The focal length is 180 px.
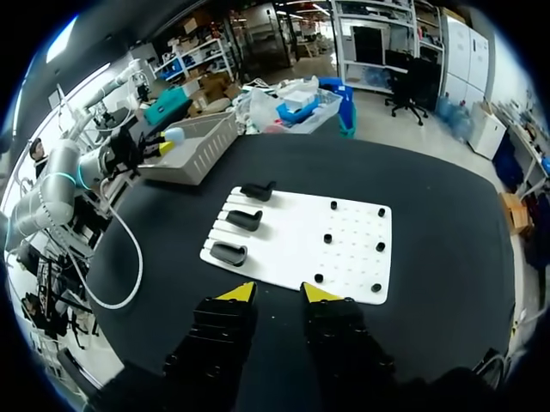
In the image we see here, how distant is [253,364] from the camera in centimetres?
18.5

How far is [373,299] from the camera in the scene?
196 mm

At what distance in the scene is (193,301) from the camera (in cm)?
25.0

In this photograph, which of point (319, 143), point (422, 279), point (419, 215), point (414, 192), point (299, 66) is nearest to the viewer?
point (422, 279)

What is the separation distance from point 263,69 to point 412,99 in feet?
12.334

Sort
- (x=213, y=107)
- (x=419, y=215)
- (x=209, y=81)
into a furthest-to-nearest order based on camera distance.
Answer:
(x=209, y=81)
(x=213, y=107)
(x=419, y=215)

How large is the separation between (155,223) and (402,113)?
2791 millimetres

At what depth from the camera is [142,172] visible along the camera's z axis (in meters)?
0.475

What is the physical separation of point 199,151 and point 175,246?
0.726ft

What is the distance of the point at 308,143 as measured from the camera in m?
0.409

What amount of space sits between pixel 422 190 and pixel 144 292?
0.596m

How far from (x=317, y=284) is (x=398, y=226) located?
164mm

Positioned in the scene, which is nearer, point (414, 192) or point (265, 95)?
point (414, 192)

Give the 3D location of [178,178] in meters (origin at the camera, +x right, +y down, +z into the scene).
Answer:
(-0.256, -0.095, 0.404)

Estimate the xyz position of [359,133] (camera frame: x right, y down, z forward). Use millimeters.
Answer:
(833, -850, 1606)

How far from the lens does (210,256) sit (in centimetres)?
28.5

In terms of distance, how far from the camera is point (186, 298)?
25.4cm

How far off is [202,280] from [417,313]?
1.109ft

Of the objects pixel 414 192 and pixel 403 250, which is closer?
pixel 403 250

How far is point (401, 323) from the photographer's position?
17.2 cm

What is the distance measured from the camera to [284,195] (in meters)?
0.321

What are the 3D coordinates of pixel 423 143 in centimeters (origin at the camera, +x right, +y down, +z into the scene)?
(154.6, -77.1, 137.3)

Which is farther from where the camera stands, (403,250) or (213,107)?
(213,107)
